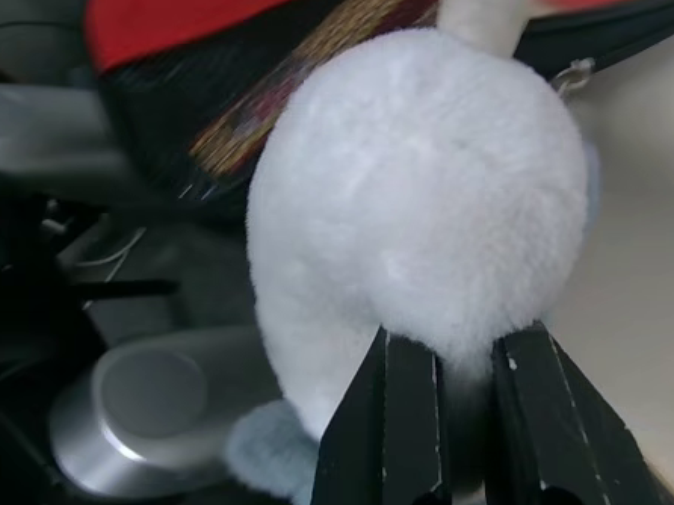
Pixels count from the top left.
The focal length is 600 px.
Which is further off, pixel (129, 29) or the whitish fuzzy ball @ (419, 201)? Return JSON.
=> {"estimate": "pixel (129, 29)"}
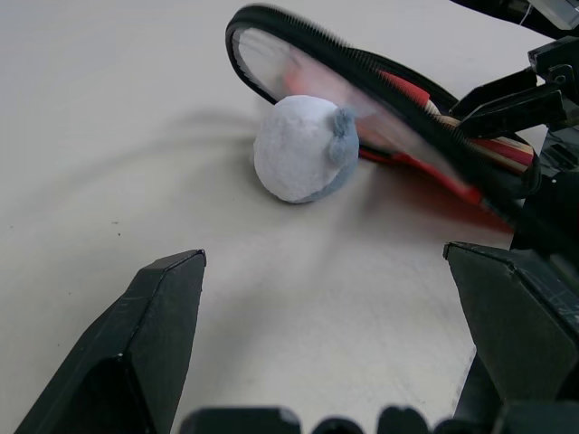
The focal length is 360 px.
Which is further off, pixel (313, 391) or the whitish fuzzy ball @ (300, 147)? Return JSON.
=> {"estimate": "whitish fuzzy ball @ (300, 147)"}
